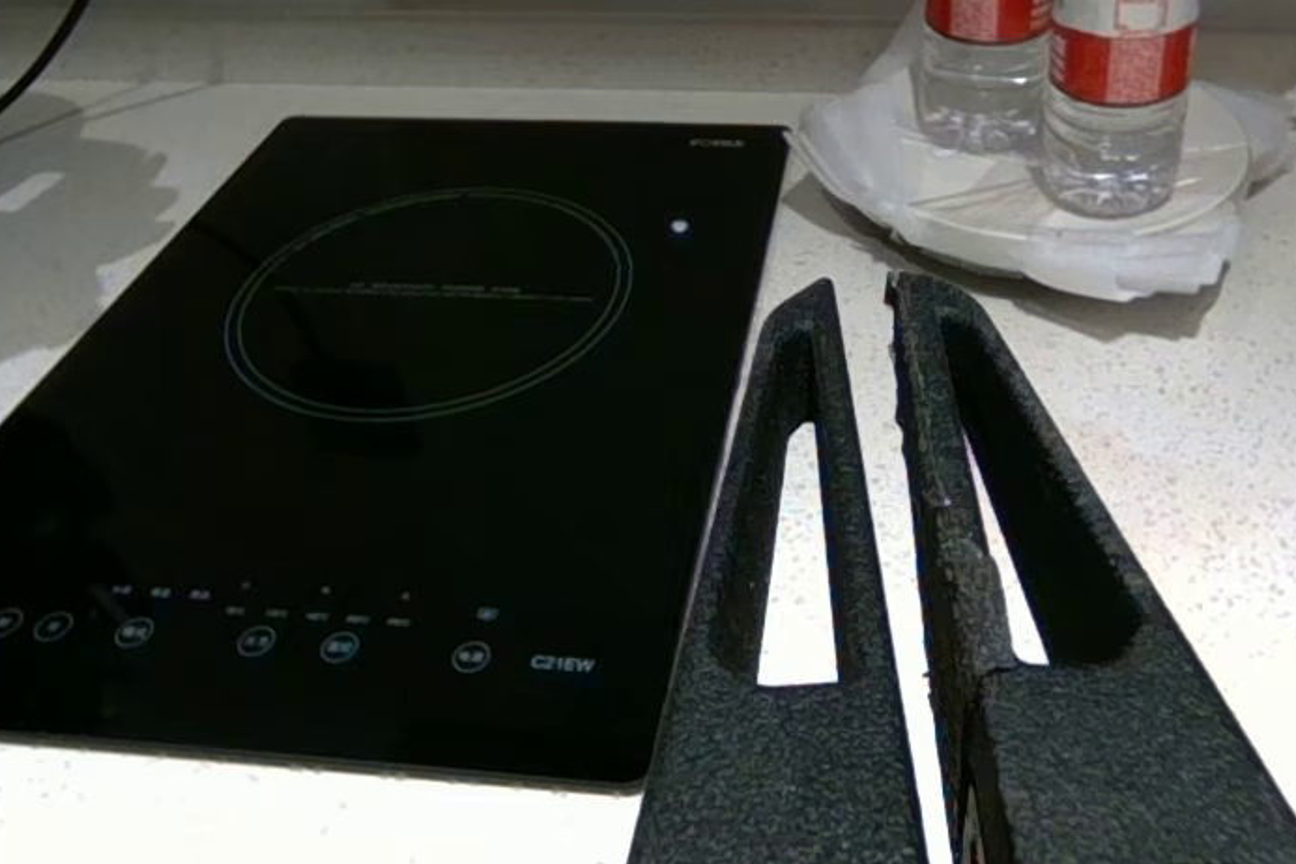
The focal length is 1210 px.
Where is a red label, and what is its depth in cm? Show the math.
Position in the image: (1111, 70)
Edge pixels: (1051, 64), (1188, 66)
Span in the image = √((1188 - 1051)² + (66 - 64)²) = 137 px
Real span ≈ 5.6 cm
Depth = focal length × real span / span in the image = 1210 × 5.6 / 137 = 49.5 cm
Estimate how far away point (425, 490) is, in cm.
45.6
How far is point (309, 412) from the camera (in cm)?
49.4
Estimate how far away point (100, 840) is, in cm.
35.0
